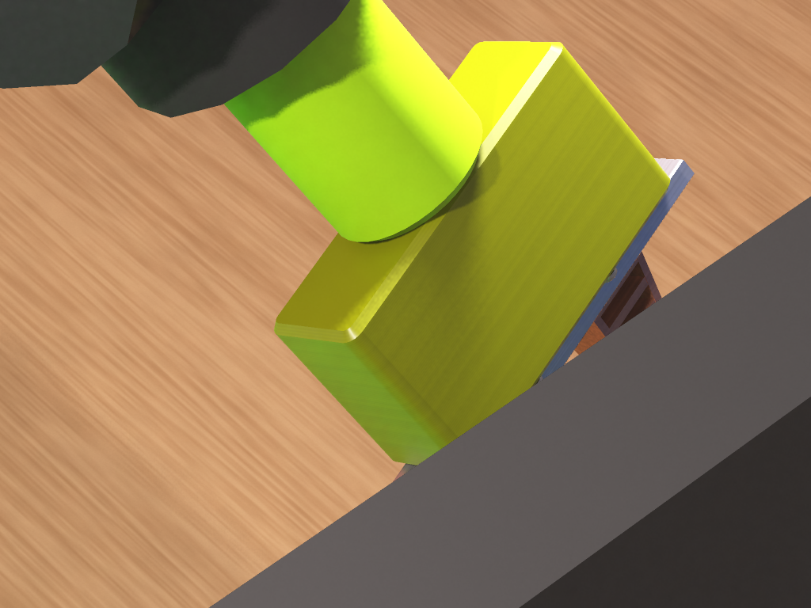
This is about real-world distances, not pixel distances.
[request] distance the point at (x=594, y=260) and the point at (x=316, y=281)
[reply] 68 millimeters
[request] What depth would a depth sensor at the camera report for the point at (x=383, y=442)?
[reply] 807 millimeters
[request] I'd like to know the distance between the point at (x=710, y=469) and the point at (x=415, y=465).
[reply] 469 millimeters
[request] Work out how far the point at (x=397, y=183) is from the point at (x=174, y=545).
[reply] 1079 millimeters
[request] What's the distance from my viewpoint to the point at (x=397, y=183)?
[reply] 770 millimeters
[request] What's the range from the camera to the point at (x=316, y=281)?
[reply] 791 millimeters
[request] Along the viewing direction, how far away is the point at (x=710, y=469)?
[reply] 343 millimeters
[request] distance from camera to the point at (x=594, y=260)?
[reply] 810 millimeters
